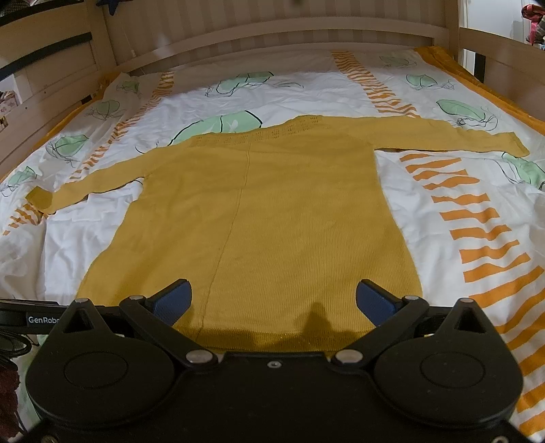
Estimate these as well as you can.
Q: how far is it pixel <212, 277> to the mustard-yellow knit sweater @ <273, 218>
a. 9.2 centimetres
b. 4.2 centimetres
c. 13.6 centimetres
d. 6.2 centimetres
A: a
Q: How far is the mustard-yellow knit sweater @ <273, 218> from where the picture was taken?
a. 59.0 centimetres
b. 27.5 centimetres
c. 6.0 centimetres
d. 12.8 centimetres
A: b
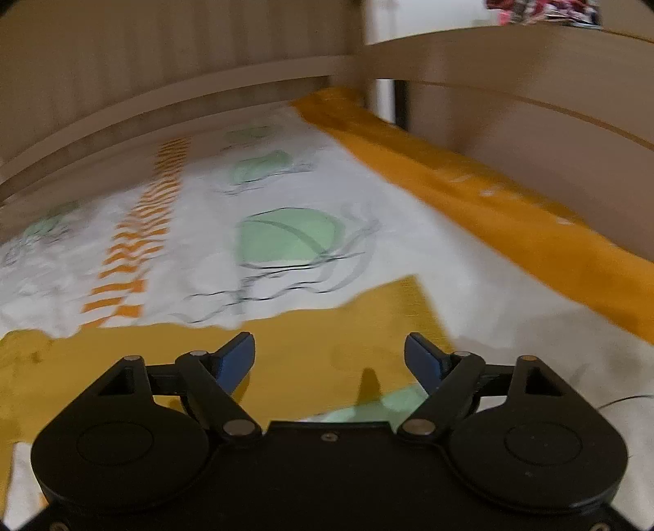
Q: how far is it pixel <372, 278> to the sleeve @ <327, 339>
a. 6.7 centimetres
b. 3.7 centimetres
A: a
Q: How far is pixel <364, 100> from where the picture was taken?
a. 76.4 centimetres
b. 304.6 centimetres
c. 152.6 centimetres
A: a
